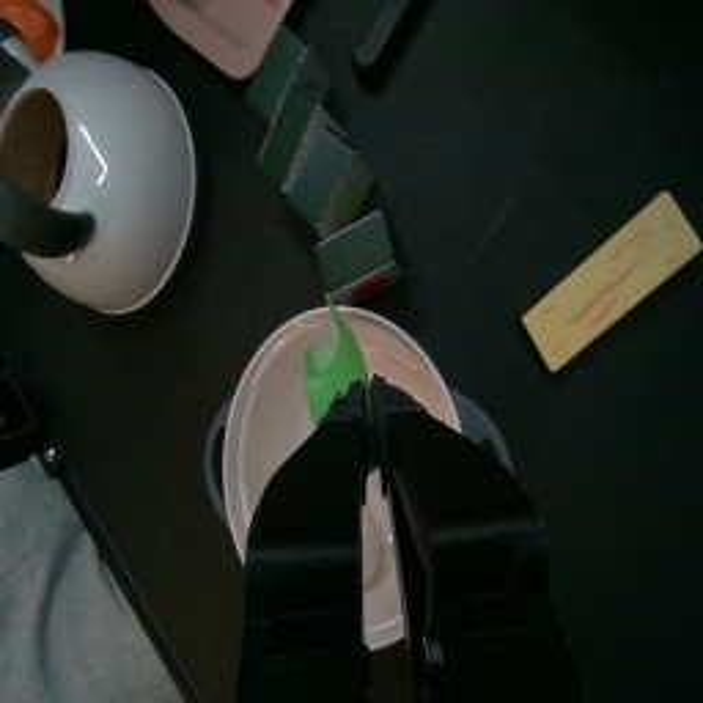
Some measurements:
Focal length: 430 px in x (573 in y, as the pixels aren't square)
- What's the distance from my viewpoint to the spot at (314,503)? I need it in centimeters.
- 7.9 cm
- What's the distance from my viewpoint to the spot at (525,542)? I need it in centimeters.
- 7.1 cm
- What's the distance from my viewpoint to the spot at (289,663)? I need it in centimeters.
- 6.6 cm
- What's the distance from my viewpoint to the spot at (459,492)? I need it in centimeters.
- 8.0 cm
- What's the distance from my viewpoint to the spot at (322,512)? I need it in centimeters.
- 7.7 cm
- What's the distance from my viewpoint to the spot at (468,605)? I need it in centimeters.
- 7.1 cm
